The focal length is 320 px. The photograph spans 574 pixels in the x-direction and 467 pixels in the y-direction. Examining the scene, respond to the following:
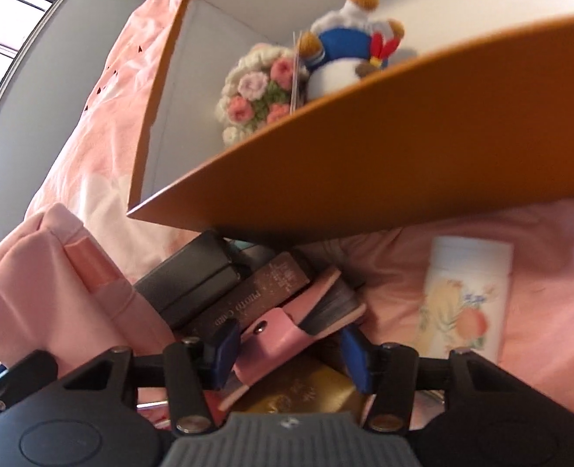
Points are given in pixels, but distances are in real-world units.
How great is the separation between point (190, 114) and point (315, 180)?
0.435 ft

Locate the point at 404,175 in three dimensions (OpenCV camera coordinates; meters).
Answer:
(0.042, -0.021, 0.111)

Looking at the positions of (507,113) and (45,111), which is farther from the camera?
(45,111)

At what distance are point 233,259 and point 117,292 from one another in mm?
68

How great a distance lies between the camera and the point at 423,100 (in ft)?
0.23

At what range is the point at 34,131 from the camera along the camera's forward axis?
1.12 m

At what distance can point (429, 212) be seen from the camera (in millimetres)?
147

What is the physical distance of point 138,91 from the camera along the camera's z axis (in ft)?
1.18

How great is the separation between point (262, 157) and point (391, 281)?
0.349 feet

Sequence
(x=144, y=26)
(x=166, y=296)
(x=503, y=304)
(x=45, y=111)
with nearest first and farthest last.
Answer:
(x=503, y=304)
(x=166, y=296)
(x=144, y=26)
(x=45, y=111)

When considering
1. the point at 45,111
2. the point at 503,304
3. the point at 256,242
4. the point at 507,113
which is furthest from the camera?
the point at 45,111

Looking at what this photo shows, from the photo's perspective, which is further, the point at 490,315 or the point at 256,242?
the point at 256,242

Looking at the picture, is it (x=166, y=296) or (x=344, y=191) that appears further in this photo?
(x=166, y=296)

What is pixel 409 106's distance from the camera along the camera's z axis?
2.91 inches

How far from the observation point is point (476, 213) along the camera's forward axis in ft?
0.47

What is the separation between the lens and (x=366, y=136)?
0.292ft

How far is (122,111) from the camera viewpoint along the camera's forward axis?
32.8 centimetres

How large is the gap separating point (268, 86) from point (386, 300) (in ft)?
0.44

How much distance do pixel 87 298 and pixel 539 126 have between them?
17.6 cm

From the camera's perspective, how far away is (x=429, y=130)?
83 millimetres

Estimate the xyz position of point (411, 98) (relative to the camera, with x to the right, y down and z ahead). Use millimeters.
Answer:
(30, -33, 70)

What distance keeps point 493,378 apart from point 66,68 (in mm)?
1870

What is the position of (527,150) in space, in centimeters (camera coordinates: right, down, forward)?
(7.7, -2.8, 8.2)
